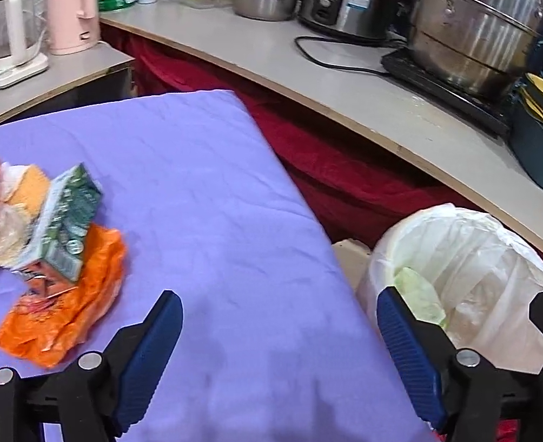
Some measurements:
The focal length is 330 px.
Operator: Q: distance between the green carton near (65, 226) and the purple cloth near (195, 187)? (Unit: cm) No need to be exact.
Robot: 16 cm.
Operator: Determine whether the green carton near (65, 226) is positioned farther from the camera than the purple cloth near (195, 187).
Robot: No.
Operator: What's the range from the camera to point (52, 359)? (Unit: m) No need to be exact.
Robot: 0.19 m.
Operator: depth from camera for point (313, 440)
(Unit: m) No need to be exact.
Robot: 0.21 m.
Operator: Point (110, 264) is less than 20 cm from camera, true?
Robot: No.
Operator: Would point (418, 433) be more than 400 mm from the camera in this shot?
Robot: No.
